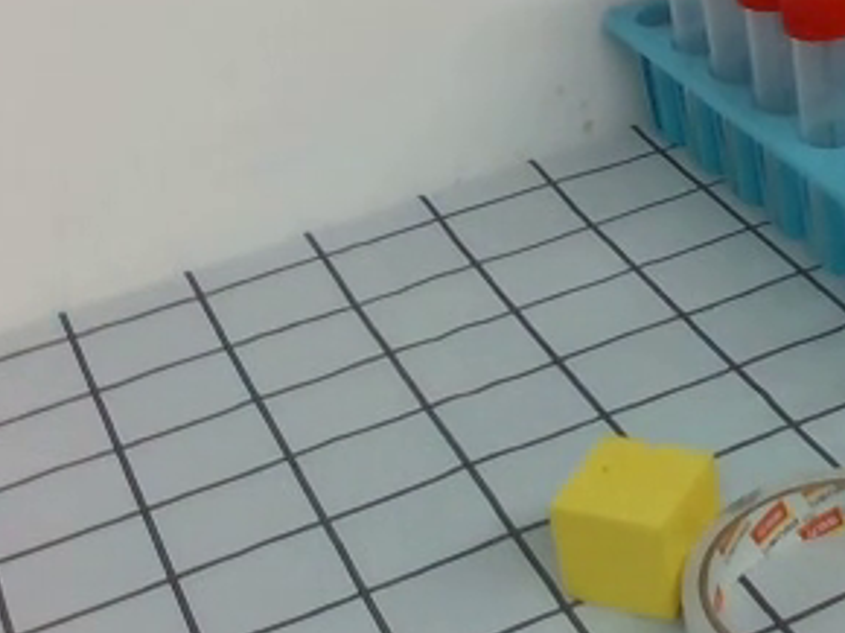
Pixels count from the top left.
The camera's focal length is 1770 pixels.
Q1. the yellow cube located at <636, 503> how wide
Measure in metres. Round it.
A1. 0.04 metres

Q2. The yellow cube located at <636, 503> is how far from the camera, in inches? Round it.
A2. 19 inches

